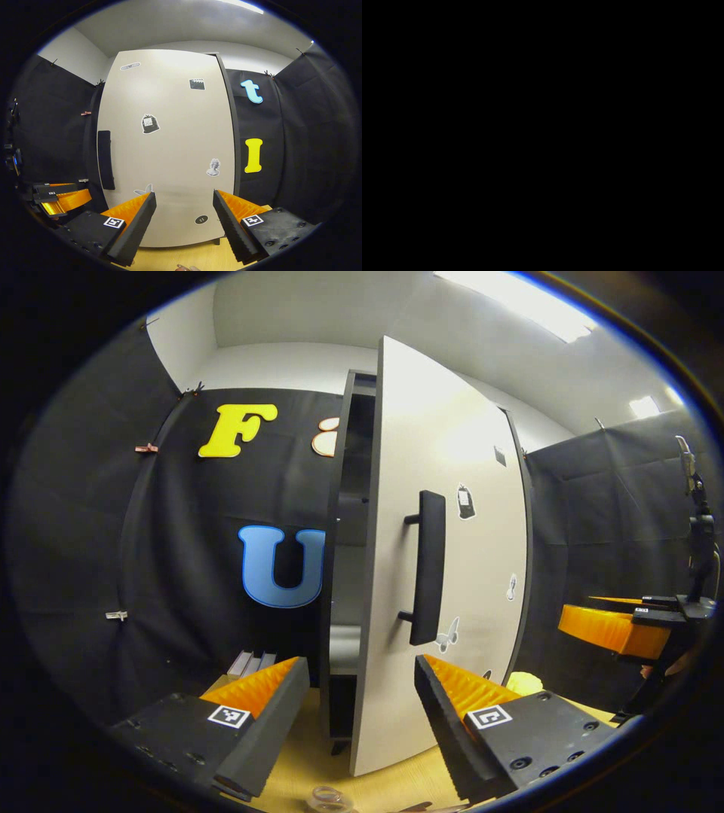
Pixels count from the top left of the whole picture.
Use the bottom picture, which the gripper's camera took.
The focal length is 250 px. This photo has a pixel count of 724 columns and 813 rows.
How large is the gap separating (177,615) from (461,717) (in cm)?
94.9

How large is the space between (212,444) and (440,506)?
94.3 centimetres

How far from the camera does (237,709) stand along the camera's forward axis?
0.07m

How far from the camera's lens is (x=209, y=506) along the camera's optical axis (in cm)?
73.0

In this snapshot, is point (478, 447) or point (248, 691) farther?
point (478, 447)

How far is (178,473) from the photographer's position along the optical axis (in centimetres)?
70.2

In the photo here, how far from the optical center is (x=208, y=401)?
765mm

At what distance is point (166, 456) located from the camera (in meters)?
0.69

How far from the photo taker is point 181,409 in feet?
2.36

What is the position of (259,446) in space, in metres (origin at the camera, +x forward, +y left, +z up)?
(0.808, 0.394, 0.421)

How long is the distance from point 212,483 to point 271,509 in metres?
0.26

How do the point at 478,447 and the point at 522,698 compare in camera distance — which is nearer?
the point at 522,698

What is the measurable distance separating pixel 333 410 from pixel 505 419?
0.76 meters

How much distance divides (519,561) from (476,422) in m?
0.30

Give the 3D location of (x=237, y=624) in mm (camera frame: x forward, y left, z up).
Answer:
(704, 428, -320)

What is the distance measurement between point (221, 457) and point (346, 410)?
0.66 meters

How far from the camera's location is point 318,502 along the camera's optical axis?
836mm

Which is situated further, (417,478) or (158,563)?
(158,563)

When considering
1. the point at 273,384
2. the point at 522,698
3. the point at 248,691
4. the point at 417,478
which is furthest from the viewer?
the point at 273,384

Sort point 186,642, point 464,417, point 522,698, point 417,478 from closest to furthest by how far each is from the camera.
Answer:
point 522,698 → point 417,478 → point 464,417 → point 186,642

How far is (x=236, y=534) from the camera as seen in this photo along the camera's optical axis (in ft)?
2.44

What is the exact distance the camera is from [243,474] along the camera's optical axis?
77.8 centimetres

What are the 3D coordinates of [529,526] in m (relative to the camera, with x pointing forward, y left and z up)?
(0.410, -0.346, 0.038)
